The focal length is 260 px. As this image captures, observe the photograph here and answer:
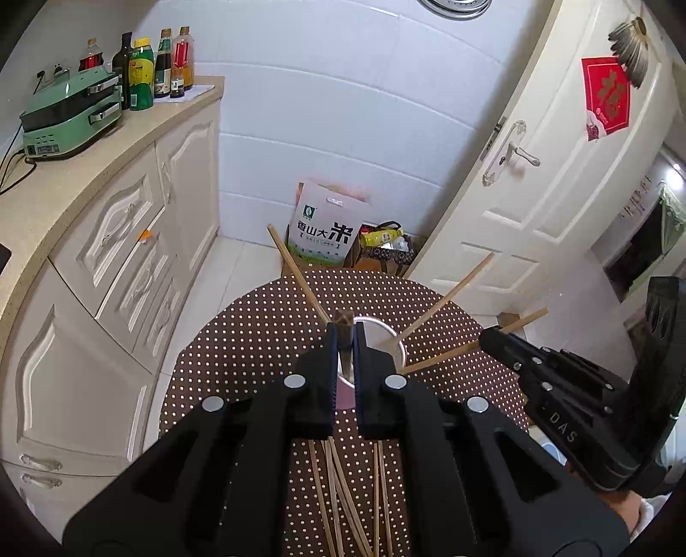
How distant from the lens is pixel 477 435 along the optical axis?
49 millimetres

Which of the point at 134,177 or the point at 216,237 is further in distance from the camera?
the point at 216,237

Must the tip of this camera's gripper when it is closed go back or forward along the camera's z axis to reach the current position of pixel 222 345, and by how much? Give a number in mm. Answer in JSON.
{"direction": "forward", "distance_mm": 172}

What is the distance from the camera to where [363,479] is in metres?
0.238

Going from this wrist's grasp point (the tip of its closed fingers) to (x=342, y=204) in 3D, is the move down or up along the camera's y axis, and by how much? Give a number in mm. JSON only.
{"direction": "up", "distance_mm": 249}

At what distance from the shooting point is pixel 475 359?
39.2 centimetres

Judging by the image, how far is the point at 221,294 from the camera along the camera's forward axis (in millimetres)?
1088

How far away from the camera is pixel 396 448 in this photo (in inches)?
10.73

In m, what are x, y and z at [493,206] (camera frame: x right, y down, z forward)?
(0.528, -0.208, 0.815)

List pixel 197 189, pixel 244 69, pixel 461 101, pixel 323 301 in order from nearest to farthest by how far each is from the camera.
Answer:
pixel 323 301 < pixel 244 69 < pixel 461 101 < pixel 197 189

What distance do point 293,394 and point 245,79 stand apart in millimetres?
993

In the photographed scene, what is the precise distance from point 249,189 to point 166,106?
1.824 ft

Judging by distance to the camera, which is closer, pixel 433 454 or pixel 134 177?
pixel 433 454

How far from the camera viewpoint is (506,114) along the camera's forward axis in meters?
0.565

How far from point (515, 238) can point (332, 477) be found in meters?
1.083

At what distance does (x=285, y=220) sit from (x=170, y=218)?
0.572 metres

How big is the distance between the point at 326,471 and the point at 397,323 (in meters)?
0.246

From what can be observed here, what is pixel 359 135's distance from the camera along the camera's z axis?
2.882 feet

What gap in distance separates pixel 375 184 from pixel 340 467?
0.981 m

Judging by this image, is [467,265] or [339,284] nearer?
[339,284]

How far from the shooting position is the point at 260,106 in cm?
79.0

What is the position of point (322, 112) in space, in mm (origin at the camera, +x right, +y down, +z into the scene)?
(-78, -535, 814)

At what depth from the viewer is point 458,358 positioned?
386mm

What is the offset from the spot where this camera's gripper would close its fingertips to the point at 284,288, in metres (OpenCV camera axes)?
(-0.089, 0.000, 0.256)

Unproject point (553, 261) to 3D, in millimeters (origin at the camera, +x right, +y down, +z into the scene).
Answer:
(1097, -20, 1069)

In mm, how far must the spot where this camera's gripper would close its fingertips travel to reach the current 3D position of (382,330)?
147

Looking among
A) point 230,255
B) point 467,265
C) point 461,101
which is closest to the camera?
point 461,101
